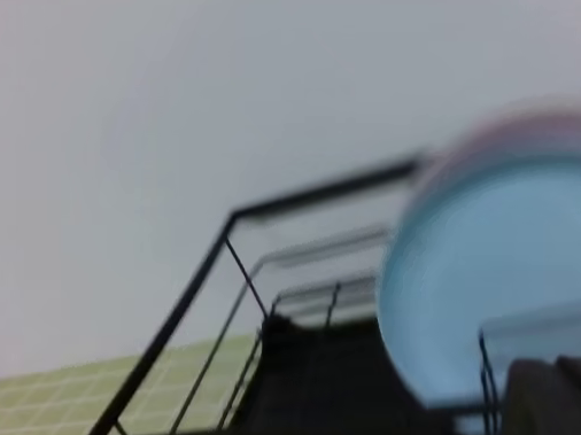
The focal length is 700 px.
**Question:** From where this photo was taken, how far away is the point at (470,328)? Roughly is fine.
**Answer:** 0.41 m

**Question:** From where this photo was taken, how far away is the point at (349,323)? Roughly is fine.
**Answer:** 0.62 m

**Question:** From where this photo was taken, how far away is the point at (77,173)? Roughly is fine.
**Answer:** 0.66 m

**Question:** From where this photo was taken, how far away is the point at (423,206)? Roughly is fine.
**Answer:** 0.39 m

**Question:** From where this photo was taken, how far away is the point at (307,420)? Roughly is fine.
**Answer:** 0.53 m

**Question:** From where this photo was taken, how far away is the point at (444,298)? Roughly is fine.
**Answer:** 0.41 m

